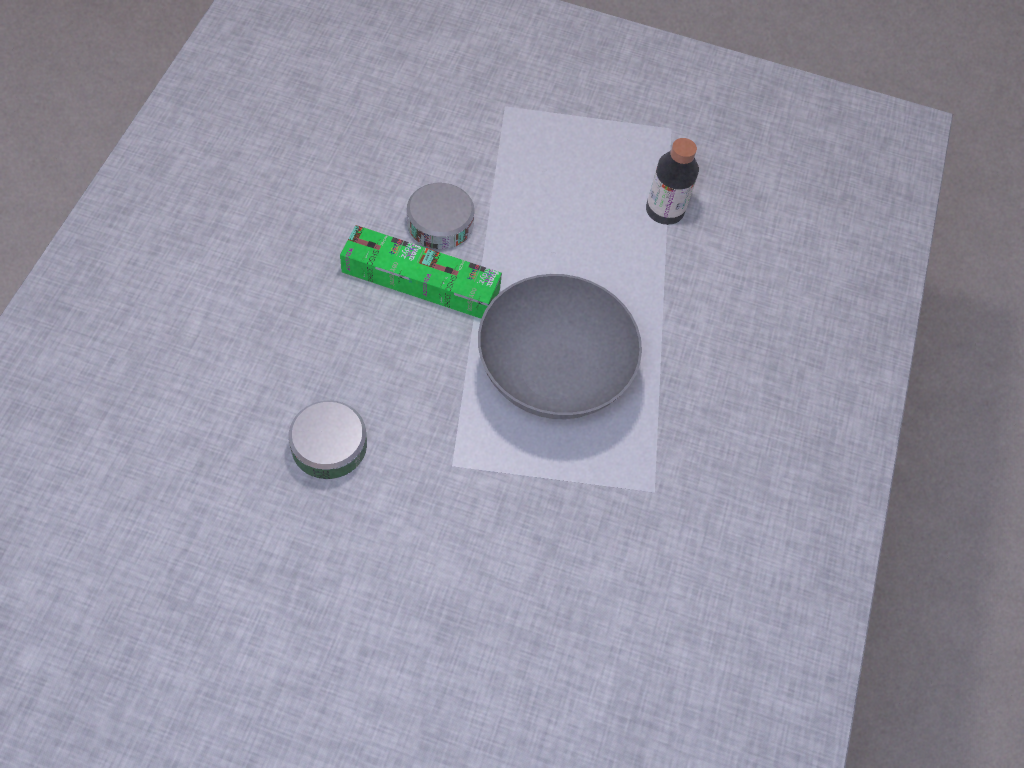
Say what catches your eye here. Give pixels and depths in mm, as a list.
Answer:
- box (419, 271): 1328 mm
- can (440, 215): 1376 mm

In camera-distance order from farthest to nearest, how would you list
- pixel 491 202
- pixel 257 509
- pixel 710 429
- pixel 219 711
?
1. pixel 491 202
2. pixel 710 429
3. pixel 257 509
4. pixel 219 711

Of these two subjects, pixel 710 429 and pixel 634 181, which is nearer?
pixel 710 429

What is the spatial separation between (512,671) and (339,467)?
0.941 ft

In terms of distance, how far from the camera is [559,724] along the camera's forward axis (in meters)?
1.118

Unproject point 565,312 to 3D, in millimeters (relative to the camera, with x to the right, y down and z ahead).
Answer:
(64, -86, 1331)

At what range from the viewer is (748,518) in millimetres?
1245

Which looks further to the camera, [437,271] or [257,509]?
[437,271]

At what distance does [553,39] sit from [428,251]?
0.446 meters

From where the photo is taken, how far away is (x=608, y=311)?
130.8 centimetres

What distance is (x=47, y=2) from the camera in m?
2.611

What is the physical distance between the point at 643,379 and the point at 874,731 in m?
0.974

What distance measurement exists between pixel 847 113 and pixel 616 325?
1.760 ft

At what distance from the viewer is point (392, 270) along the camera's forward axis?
1.326 meters

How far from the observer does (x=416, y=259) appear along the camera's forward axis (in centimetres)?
133.6

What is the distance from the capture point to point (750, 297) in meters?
1.394

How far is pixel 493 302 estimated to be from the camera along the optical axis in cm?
127.7

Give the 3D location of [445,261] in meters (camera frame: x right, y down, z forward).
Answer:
(-0.081, -0.148, 1.338)
